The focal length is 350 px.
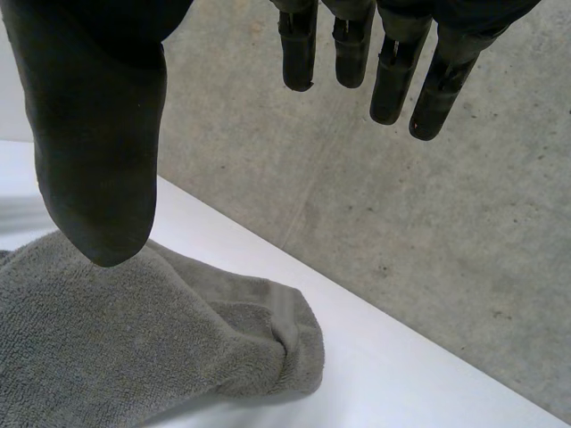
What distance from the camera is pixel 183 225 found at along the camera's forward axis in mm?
702

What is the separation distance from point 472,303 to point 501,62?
412mm

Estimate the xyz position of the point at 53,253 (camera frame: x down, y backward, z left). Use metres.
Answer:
(0.039, -0.317, 0.209)

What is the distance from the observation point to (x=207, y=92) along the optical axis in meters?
0.821

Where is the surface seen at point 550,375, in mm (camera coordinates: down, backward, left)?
(276, -583, -449)

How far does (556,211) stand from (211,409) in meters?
0.587

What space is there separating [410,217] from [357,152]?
0.521 feet

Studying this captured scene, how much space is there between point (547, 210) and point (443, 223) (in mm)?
155

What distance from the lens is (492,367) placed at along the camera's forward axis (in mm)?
618

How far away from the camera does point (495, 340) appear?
612 mm

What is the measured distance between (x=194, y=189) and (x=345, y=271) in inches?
16.30

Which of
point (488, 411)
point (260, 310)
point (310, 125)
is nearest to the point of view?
point (260, 310)

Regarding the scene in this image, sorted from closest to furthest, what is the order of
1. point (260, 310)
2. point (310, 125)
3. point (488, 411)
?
point (260, 310)
point (488, 411)
point (310, 125)

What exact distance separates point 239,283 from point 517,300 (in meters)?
0.470

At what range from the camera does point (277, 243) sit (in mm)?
778

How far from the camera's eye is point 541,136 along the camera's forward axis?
55.7 centimetres

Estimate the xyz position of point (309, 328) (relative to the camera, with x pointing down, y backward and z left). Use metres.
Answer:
(0.147, -0.438, -0.033)

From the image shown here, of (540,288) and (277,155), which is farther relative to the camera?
(277,155)

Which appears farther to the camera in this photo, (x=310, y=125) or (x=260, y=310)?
(x=310, y=125)

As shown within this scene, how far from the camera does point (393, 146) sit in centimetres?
65.5

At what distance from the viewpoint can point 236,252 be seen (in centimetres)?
68.2

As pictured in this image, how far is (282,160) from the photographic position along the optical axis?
75.5 centimetres

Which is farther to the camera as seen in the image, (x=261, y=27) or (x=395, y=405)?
(x=261, y=27)
